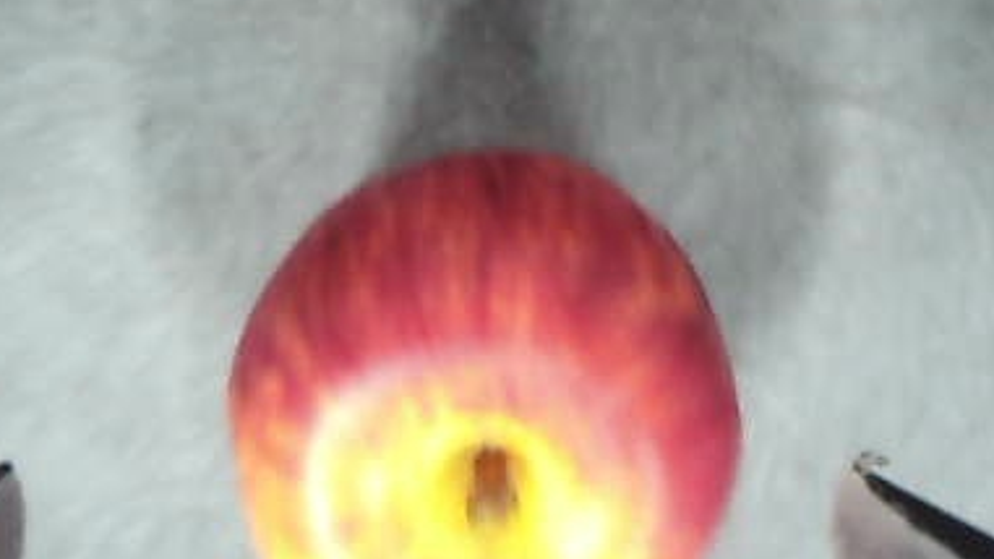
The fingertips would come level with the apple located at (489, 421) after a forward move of 1.8 cm.
